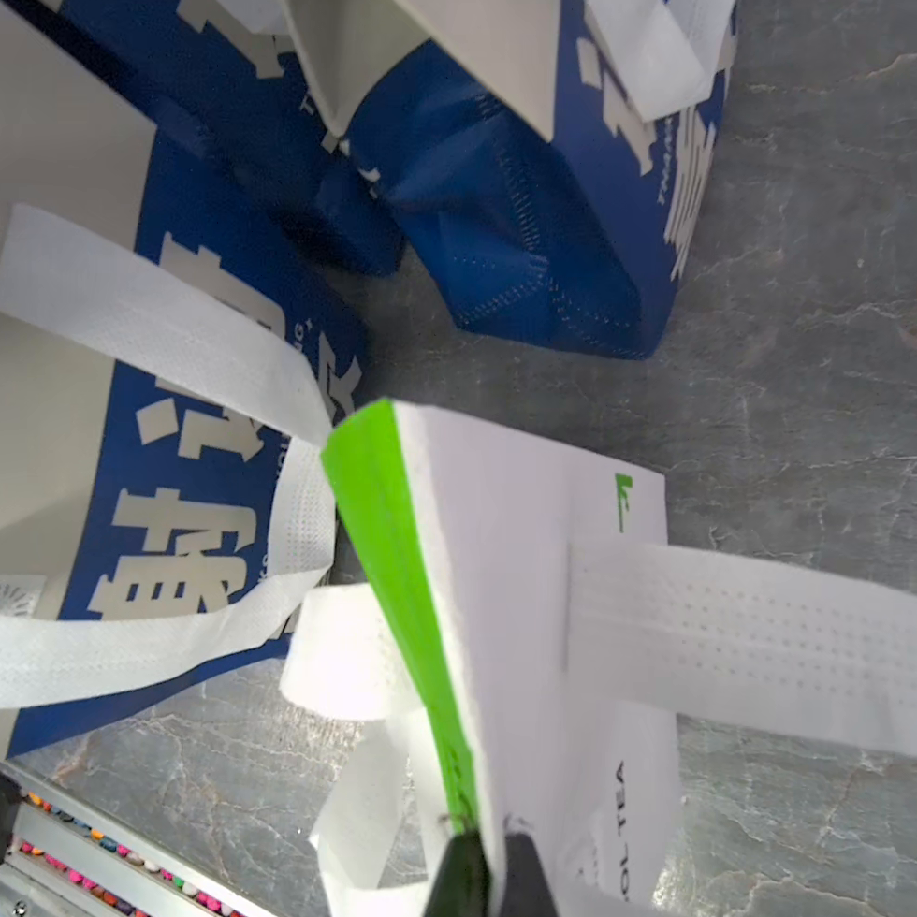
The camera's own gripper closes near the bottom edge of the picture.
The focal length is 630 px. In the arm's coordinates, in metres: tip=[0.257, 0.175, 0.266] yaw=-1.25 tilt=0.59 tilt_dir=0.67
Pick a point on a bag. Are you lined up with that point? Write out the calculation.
Bag: pixel (522, 93)
Spot straight below the gripper: (591, 664)
Error right in the image ≈ -0.003 m
Error up in the image ≈ 0.157 m
Image right, in the arm's axes = (cos(yaw), sin(yaw)) = (cos(-1.25), sin(-1.25)) = (0.315, -0.949)
Image up, in the arm's axes = (-sin(yaw), cos(yaw)) = (0.949, 0.315)
Move = error right × image right + error up × image up = -0.003 × (0.315, -0.949) + 0.157 × (0.949, 0.315) = (0.148, 0.052) m
Goal = tip + move = (0.257, 0.175) + (0.148, 0.052) = (0.405, 0.227) m
Length of the move = √(0.148² + 0.052²) = 0.157 m
Lined up (within 0.02 m)? 0.157 ≥ 0.02, so no
